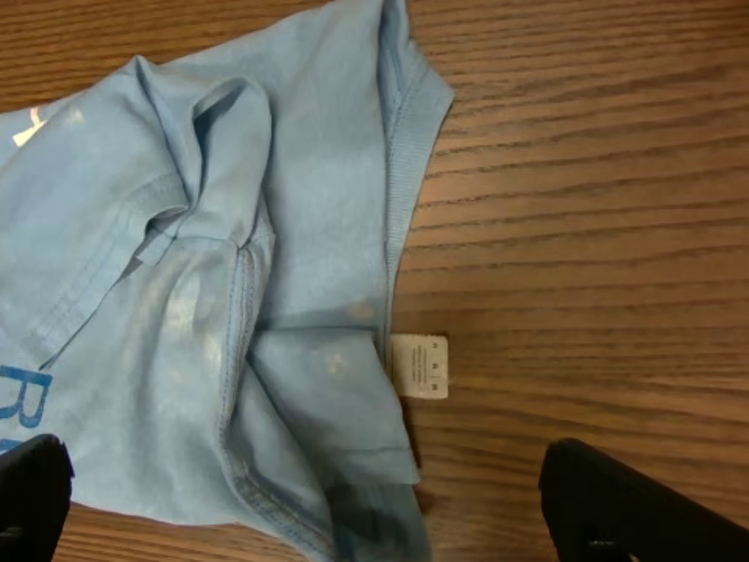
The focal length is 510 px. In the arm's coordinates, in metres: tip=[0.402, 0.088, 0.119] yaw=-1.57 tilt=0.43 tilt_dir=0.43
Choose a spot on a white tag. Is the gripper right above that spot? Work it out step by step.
White tag: at (418, 350)
Where the gripper would land: (361, 349)
Offset right in the picture ≈ 0.025 m
Offset up in the picture ≈ 0.000 m
Picture right, in the arm's axes = (cos(yaw), sin(yaw)) = (cos(-1.57), sin(-1.57)) = (0.001, -1.000)
Picture up, in the arm's axes = (-sin(yaw), cos(yaw)) = (1.000, 0.001)
Move = offset right × picture right + offset up × picture up = 0.025 × (0.001, -1.000) + 0.000 × (1.000, 0.001) = (0.000, -0.025) m
Target = tip + move = (0.402, 0.088) + (0.000, -0.025) = (0.402, 0.063) m
Distance to move = √(0.000² + (-0.025)²) = 0.025 m
Lined up (within 0.02 m)? 0.025 ≥ 0.02, so no
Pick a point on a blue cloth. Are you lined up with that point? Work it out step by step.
Blue cloth: at (106, 256)
Where the gripper would land: (361, 349)
Offset right in the picture ≈ -0.123 m
Offset up in the picture ≈ 0.039 m
Picture right, in the arm's axes = (cos(yaw), sin(yaw)) = (cos(-1.57), sin(-1.57)) = (0.001, -1.000)
Picture up, in the arm's axes = (-sin(yaw), cos(yaw)) = (1.000, 0.001)
Move = offset right × picture right + offset up × picture up = -0.123 × (0.001, -1.000) + 0.039 × (1.000, 0.001) = (0.039, 0.123) m
Target = tip + move = (0.402, 0.088) + (0.039, 0.123) = (0.441, 0.211) m
Distance to move = √(0.039² + 0.123²) = 0.129 m
Lined up (within 0.02 m)? 0.129 ≥ 0.02, so no
